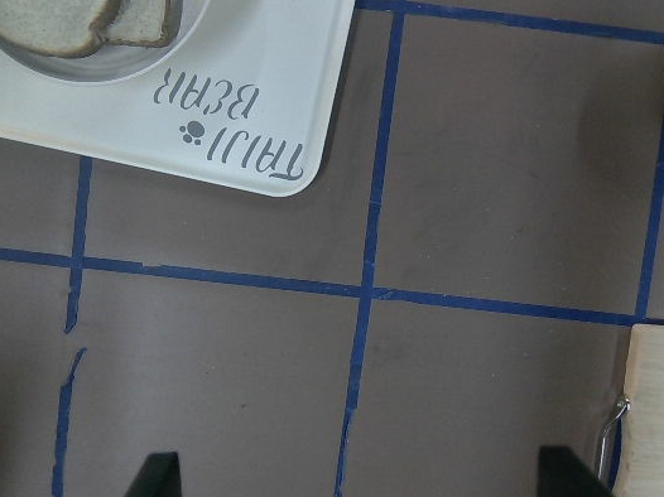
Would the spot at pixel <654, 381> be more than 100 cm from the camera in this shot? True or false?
false
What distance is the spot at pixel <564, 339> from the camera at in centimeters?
Close to 50.9 cm.
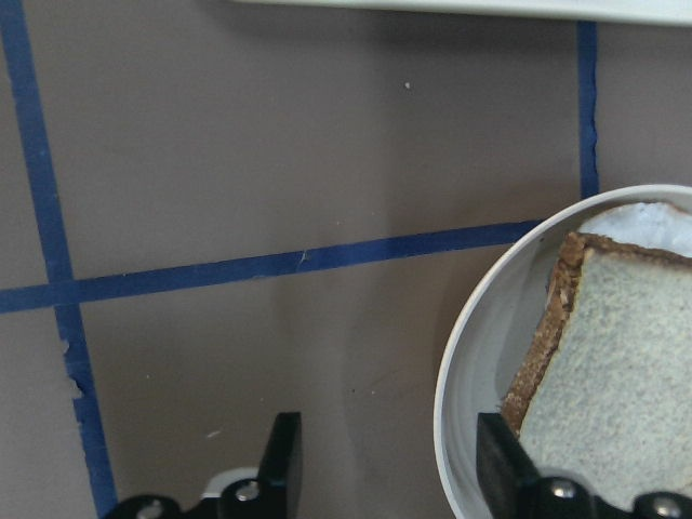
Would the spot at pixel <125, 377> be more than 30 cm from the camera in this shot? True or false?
false
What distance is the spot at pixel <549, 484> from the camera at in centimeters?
Close to 11.1 cm.
